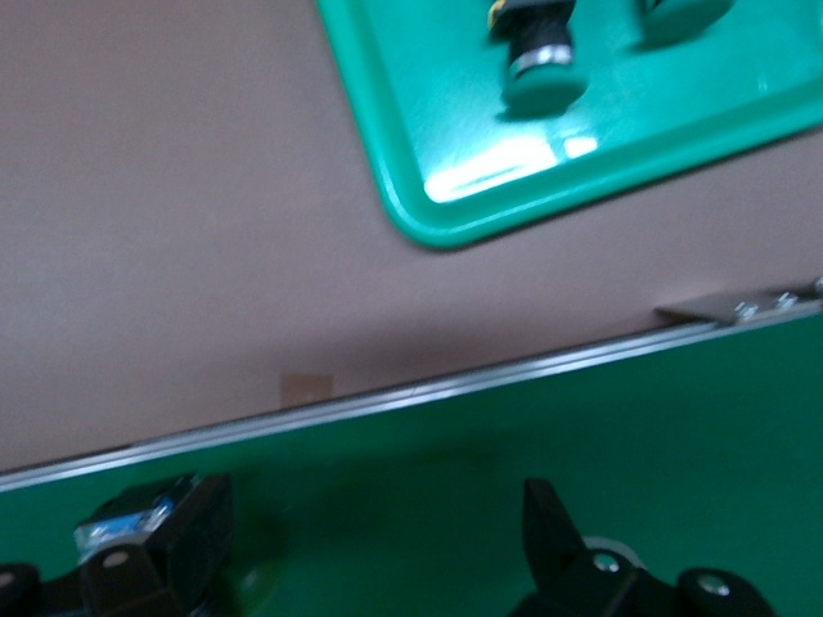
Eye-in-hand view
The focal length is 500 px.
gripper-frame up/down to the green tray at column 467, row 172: up by 11.9 cm
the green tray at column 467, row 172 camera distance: 25.3 cm
